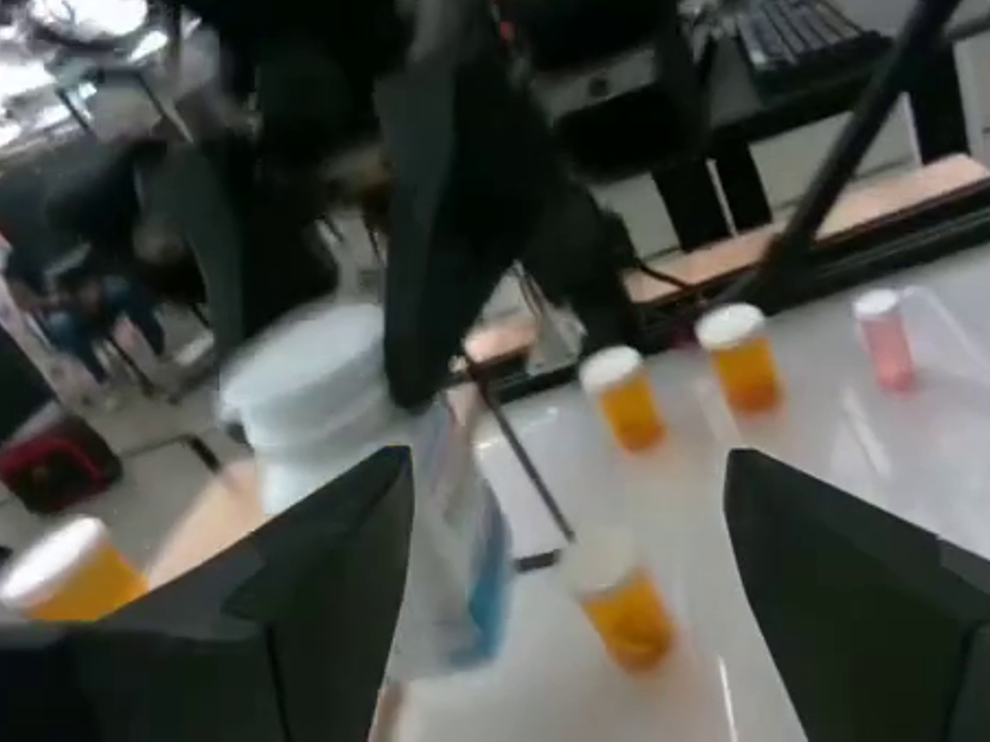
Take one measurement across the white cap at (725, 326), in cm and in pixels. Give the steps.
Actual span ≈ 4.7 cm
Opposite edges: (698, 340), (759, 310)
Span in pixels = √((759 - 698)² + (340 - 310)²) = 68 px
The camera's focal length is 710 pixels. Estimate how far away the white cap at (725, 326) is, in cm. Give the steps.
Distance from the camera = focal length × actual span / span in pixels = 710 × 4.7 / 68 = 49.1 cm
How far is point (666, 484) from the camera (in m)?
0.494
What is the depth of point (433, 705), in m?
0.425
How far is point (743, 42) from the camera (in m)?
1.074
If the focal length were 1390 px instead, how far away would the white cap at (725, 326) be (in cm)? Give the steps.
Distance from the camera = focal length × actual span / span in pixels = 1390 × 4.7 / 68 = 96.1 cm
